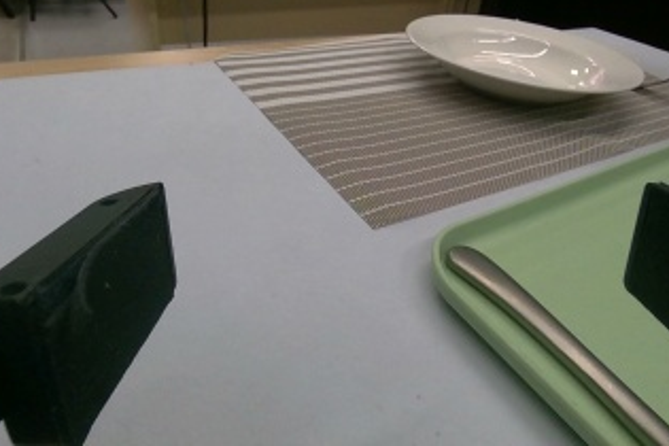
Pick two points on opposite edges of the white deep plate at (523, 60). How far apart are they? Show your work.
Actual size: about 19.0 cm
Opposite edges: (409, 36), (635, 86)
Size in the image = sqrt((635 - 409)^2 + (86 - 36)^2) = 231 px
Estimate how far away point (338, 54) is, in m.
0.463
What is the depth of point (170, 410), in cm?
14.9
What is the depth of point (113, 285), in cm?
7.0
